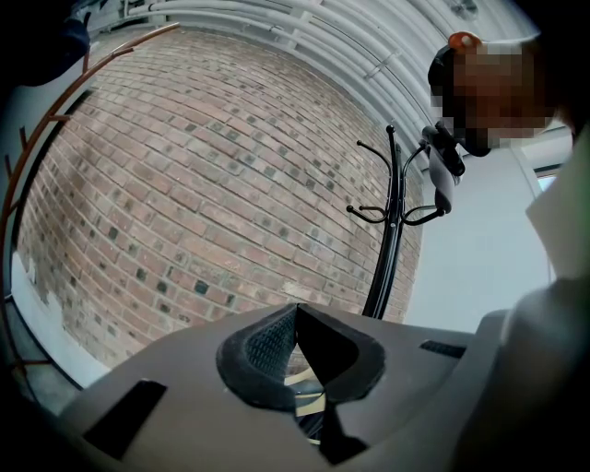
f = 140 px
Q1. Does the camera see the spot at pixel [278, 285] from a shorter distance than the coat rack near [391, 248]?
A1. No.

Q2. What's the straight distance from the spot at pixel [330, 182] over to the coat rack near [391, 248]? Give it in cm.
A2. About 41.3 cm.

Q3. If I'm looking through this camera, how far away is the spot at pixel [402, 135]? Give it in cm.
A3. About 91.0 cm.

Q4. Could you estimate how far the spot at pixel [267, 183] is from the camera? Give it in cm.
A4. About 48.6 cm.

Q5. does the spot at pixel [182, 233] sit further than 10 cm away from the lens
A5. Yes.

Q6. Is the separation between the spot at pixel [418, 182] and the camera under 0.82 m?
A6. No.

